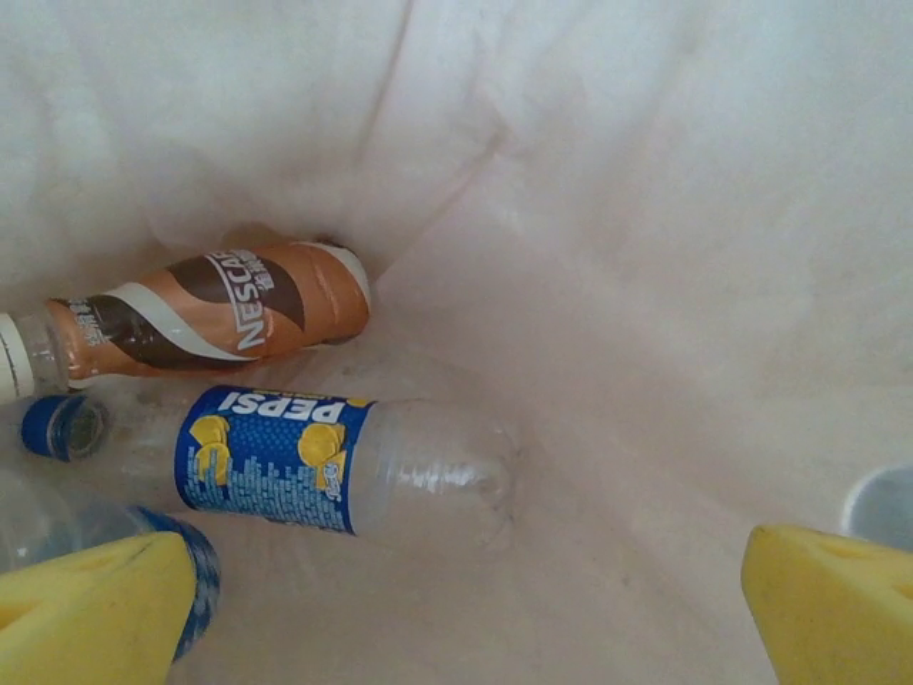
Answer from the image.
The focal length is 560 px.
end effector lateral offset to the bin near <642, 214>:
right: 1.8 inches
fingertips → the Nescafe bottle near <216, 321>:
6.6 inches
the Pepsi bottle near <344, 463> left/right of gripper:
left
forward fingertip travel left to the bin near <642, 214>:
2.9 inches
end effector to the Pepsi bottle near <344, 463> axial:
3.9 inches
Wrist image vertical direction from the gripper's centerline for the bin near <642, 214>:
up
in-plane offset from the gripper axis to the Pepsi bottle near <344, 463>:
left: 1.7 inches and down: 2.2 inches
